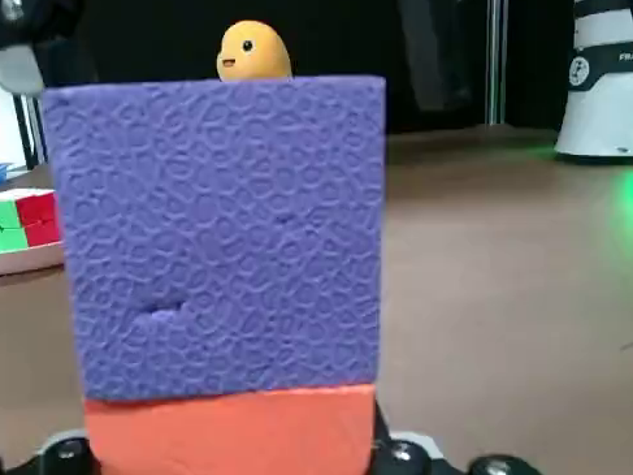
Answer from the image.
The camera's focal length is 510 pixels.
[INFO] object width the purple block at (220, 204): 5.8 centimeters
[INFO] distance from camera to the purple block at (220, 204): 9.2 centimeters
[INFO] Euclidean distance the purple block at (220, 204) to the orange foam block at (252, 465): 5.5 centimeters
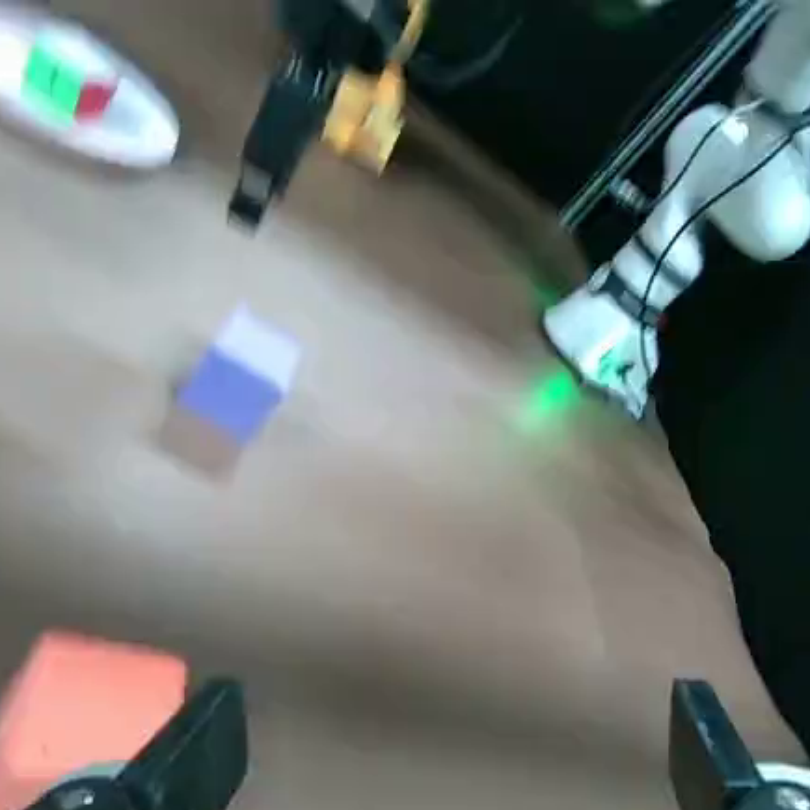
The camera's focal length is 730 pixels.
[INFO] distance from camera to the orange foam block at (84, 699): 30.1 centimeters
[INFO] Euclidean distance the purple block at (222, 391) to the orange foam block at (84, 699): 26.1 centimeters
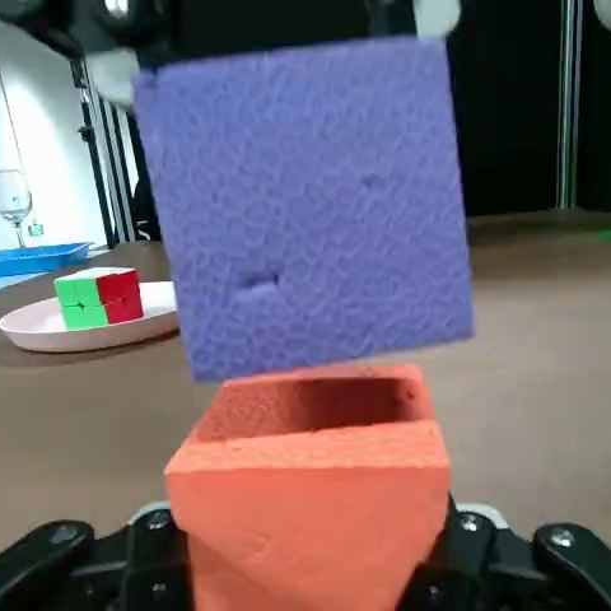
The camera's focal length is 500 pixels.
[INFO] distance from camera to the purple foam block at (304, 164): 8.7 centimeters
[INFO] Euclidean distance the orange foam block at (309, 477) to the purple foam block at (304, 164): 5.9 centimeters
